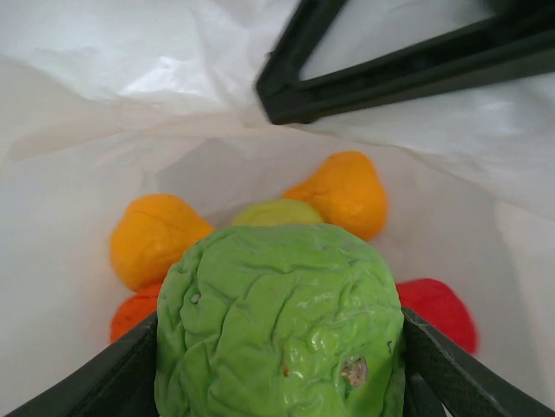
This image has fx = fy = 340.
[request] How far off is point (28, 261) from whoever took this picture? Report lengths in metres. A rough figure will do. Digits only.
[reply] 0.29
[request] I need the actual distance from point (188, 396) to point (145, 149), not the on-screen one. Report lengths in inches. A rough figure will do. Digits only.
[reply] 13
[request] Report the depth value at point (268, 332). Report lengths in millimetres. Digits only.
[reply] 71
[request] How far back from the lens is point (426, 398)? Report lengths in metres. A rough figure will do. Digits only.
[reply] 0.08
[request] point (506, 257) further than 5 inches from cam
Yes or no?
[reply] yes
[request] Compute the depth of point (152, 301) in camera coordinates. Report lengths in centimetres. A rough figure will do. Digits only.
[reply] 20
